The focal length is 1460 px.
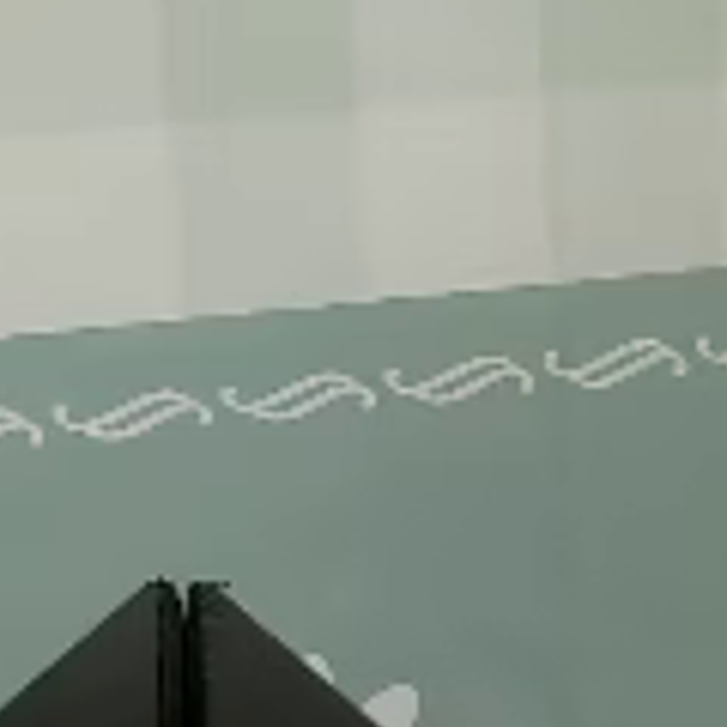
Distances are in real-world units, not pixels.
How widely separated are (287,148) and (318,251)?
0.02 m

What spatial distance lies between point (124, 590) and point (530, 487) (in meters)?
0.09

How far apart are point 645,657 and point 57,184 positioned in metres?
0.17

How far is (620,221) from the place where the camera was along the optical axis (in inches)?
12.42

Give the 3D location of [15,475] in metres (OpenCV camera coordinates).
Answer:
(-0.070, 0.023, 0.289)

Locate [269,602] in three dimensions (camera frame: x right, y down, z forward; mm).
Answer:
(-20, 51, 307)

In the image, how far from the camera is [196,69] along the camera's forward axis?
288 millimetres

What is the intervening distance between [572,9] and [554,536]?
11.1cm

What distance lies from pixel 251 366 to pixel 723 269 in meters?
0.10

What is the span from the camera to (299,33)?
292 mm

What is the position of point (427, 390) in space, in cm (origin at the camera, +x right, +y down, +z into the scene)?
(1.3, 0.6, 31.0)

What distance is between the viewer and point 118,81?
0.931 ft

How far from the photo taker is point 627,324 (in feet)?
1.05

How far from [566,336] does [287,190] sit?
68 millimetres

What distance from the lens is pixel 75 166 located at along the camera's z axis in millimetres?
284

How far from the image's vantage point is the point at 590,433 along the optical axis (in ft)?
1.05

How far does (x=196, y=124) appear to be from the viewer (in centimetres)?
28.9

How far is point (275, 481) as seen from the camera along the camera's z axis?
304mm
